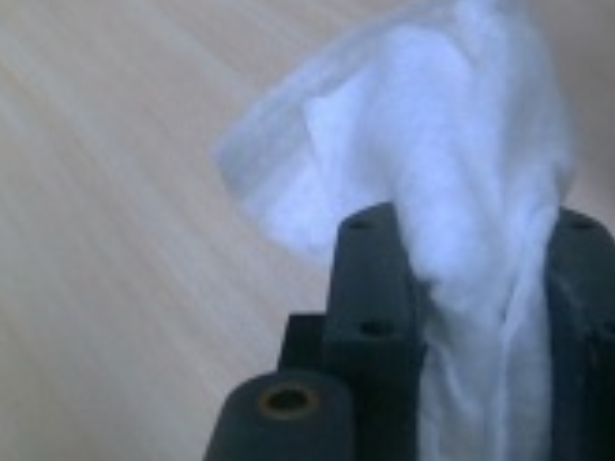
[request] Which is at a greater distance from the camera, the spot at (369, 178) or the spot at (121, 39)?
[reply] The spot at (121, 39).
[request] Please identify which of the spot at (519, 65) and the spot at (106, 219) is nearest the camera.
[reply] The spot at (519, 65).
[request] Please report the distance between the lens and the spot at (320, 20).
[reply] 22.5cm.
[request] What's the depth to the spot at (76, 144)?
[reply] 22.2cm.
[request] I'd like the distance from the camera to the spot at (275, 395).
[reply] 7.2cm.
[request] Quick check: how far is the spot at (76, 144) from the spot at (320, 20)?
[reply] 7.3cm.
